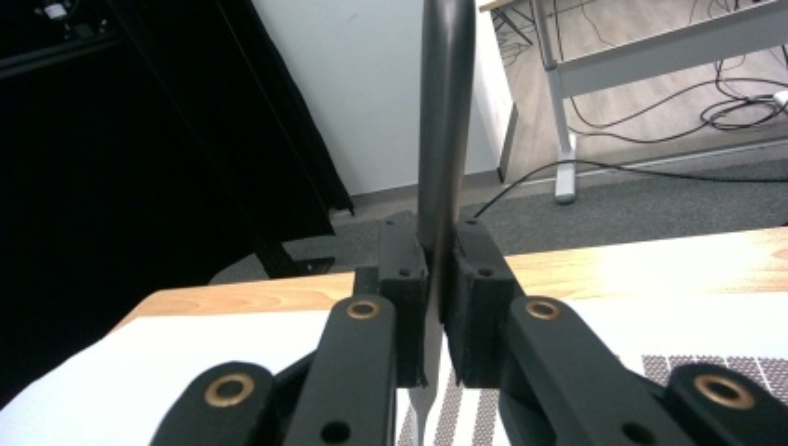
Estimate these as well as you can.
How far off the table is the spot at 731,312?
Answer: Approx. 0.0cm.
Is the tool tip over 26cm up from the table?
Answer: No.
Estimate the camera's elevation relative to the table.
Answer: Approx. 22.2cm.
